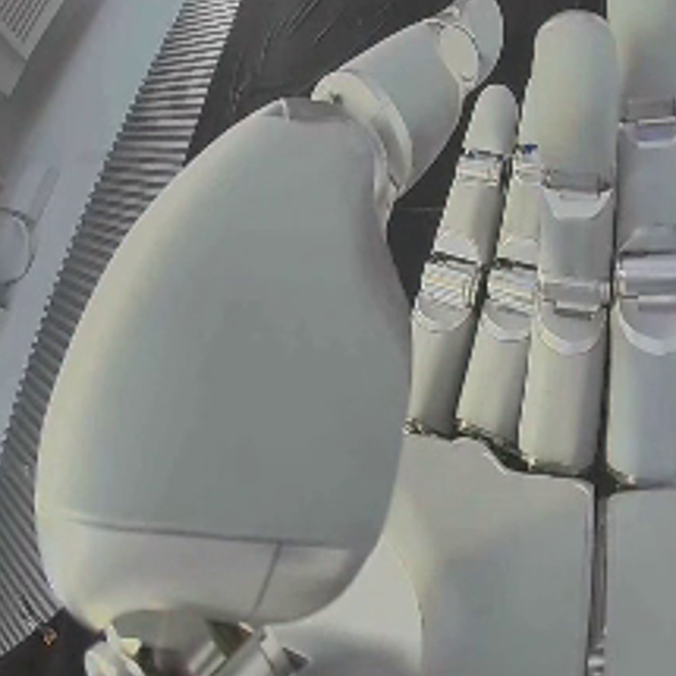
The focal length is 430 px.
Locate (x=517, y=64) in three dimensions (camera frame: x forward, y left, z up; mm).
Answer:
(743, -371, 435)

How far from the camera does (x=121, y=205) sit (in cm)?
120.3

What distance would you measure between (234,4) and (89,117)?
2.216 ft

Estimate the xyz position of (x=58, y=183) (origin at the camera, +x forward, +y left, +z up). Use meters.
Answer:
(1.373, 1.059, 0.396)

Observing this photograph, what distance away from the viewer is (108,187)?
1261 millimetres

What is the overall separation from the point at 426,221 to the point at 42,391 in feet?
3.822

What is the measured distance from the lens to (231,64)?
1.108 m

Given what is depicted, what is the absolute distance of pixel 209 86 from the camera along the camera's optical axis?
3.700 feet

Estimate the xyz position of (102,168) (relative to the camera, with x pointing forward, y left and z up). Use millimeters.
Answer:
(1301, 822, 422)

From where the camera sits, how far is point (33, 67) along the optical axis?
1.453 metres

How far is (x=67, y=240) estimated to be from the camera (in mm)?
1277

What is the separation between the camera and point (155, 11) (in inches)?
58.73

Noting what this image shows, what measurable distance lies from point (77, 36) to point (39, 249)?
0.862 m

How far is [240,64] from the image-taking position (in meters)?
1.090

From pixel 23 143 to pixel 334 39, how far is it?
143.7cm

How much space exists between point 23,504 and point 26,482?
0.053 metres

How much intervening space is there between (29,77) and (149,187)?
3.269ft

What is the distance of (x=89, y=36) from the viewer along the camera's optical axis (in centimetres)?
153.5
